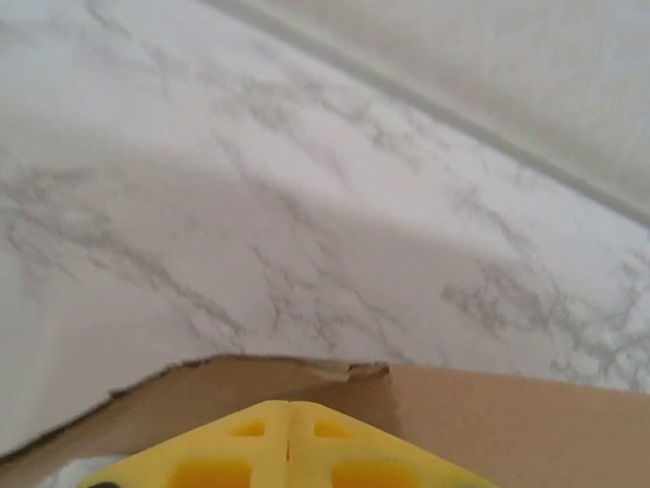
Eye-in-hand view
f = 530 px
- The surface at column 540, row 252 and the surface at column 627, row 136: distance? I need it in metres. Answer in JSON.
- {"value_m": 0.162}
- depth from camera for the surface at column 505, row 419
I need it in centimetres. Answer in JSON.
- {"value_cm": 16.4}
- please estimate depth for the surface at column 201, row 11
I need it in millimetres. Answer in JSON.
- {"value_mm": 388}
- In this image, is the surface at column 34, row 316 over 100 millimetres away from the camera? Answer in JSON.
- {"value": true}
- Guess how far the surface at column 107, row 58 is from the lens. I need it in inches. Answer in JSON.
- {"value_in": 13.0}
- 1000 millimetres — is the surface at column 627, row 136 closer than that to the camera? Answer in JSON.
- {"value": true}
